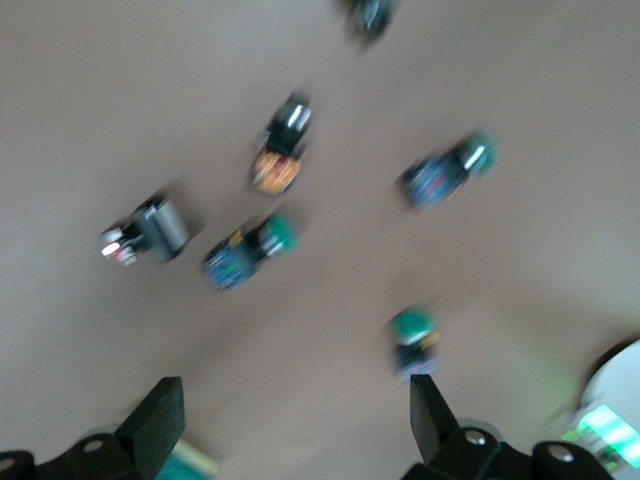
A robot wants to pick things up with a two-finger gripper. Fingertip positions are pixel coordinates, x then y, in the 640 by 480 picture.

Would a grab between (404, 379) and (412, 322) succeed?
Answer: No

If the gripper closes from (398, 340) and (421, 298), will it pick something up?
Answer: No

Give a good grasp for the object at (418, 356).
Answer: [[389, 353], [438, 348]]

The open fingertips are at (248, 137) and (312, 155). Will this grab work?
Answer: Yes

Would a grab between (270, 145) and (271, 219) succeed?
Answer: No

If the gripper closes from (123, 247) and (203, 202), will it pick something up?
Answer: No

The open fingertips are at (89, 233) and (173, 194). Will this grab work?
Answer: No

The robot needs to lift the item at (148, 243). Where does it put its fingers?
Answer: [[122, 199], [161, 266]]

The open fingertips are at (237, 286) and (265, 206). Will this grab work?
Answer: Yes

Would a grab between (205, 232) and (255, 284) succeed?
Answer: Yes

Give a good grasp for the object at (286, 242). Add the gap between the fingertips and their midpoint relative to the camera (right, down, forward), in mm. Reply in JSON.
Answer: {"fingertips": [[228, 223], [268, 267]], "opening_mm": 56, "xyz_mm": [-67, 4, 353]}

